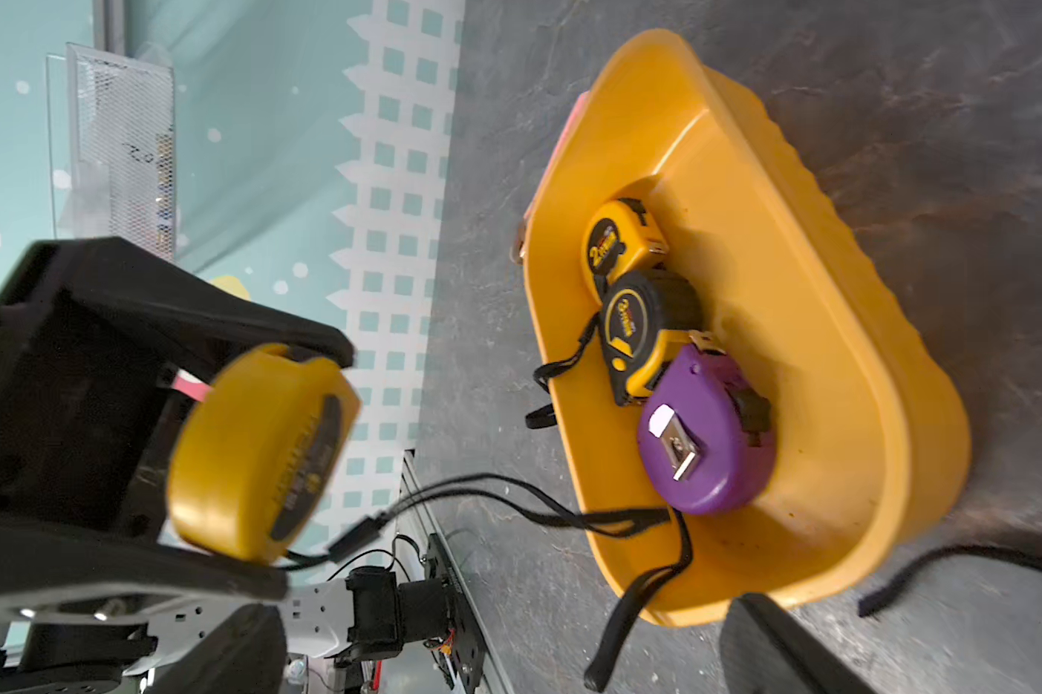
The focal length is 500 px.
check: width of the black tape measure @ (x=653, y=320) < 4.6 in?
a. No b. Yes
b. Yes
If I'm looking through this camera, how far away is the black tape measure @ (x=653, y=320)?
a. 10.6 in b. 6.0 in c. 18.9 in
a. 10.6 in
